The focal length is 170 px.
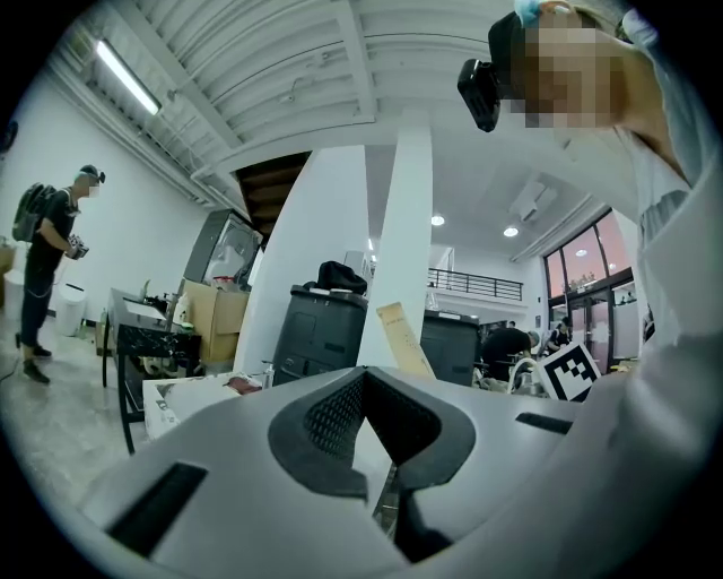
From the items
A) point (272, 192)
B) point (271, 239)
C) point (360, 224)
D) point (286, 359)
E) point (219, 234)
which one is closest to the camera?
point (286, 359)

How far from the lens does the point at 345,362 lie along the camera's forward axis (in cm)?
94.8

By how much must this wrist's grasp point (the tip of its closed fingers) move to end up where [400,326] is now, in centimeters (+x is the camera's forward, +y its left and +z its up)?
(16.6, -5.4, -1.1)

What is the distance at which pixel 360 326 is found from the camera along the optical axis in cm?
106.8

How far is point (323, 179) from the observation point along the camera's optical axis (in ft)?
5.194

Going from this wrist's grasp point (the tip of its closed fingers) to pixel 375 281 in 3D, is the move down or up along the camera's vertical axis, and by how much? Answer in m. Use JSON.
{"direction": "up", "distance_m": 0.079}

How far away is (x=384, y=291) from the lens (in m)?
0.669

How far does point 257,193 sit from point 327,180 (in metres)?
1.330

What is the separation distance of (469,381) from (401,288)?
2.731ft

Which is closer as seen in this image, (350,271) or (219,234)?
(350,271)

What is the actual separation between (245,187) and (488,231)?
7.347 meters

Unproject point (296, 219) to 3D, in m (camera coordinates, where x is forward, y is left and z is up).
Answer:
(1.304, 0.547, 0.557)

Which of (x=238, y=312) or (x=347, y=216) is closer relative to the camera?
(x=238, y=312)

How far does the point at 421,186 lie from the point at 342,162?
67.48 inches

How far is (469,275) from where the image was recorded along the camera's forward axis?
627.7 cm

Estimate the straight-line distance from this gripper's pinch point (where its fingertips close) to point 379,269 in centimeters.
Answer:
60.5

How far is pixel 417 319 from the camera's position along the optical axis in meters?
0.617

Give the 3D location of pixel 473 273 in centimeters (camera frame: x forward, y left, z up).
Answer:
(631.3, -456.6, 59.1)

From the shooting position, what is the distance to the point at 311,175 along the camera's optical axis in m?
1.361

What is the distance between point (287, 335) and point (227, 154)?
91.78 inches

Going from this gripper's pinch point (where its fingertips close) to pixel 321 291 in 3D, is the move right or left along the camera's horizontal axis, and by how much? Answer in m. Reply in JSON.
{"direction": "left", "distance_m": 0.257}

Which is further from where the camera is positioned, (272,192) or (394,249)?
(272,192)

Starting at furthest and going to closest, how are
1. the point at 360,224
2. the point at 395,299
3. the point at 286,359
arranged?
the point at 360,224, the point at 286,359, the point at 395,299

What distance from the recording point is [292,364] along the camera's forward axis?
38.25 inches

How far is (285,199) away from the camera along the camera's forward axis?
2.119m

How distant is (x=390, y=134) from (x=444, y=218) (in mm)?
5048

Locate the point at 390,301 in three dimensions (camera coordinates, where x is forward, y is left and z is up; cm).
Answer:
(65.4, -10.6, -5.4)
